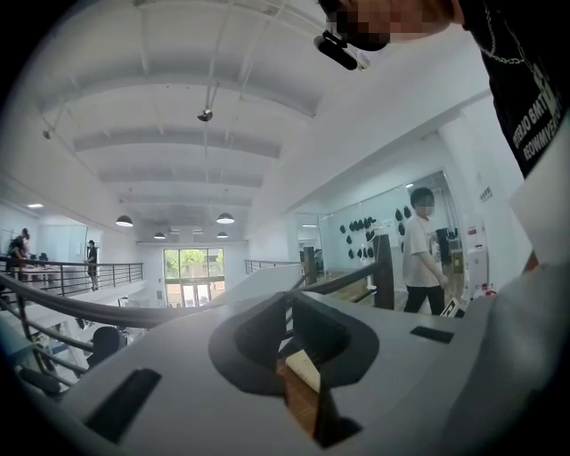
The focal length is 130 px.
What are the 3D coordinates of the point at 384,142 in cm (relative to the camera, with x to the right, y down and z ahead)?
(98.2, -83.9, 103.2)

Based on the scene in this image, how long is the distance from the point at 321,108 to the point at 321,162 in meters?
1.00

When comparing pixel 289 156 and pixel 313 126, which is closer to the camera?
pixel 313 126

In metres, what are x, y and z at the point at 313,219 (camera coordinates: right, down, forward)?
(0.893, -0.241, 4.319)

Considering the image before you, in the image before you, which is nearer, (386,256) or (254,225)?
(386,256)

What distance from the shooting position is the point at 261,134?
246.0 centimetres

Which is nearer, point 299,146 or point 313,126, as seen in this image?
point 313,126

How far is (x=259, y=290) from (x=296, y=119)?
3.08 meters

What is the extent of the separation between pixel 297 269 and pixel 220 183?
327.8 cm

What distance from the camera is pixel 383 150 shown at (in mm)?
1109

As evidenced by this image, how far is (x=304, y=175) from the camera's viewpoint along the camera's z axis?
7.458 feet

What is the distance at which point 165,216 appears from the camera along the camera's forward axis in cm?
478.2

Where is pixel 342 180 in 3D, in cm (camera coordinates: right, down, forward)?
(81.8, -67.3, 179.7)

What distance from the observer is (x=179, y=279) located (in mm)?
5403

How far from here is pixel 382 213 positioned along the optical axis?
2.69m

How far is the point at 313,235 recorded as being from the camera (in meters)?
4.32

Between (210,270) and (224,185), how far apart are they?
4.38 m

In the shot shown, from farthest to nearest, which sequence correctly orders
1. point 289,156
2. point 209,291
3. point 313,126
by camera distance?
point 209,291 → point 289,156 → point 313,126

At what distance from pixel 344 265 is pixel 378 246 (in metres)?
2.66

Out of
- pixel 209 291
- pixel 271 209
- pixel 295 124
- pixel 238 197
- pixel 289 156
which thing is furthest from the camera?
pixel 209 291

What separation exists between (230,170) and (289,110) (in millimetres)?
2427

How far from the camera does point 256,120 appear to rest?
2102 millimetres

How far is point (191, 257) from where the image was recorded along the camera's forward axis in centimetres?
573.3
